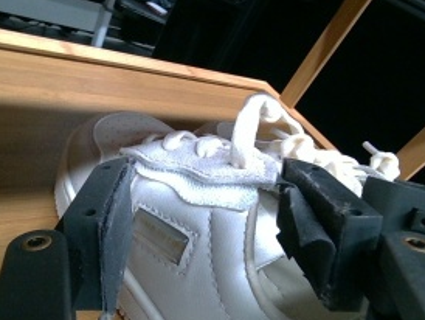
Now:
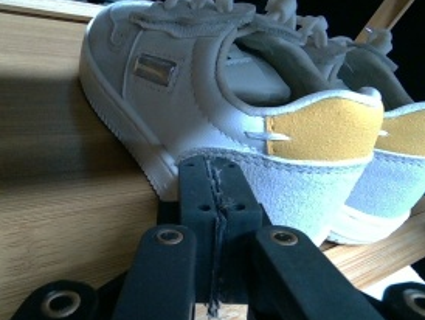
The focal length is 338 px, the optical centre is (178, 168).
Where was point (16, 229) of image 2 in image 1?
out of view
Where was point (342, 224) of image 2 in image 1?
hidden
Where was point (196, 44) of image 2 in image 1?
moved
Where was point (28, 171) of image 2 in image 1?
out of view
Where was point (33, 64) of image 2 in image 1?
out of view
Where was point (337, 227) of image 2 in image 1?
hidden
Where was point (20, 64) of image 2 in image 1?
out of view
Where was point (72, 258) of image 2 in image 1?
out of view
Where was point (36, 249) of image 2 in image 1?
out of view
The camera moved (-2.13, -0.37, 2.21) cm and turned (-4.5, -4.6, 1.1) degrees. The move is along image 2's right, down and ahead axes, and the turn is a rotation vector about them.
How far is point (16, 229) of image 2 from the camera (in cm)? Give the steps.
In image 1: out of view, so can't triangulate
Depth ≈ 10.8 cm
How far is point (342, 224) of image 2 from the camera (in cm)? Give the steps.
In image 1: hidden, so can't triangulate
Depth ≈ 14.9 cm
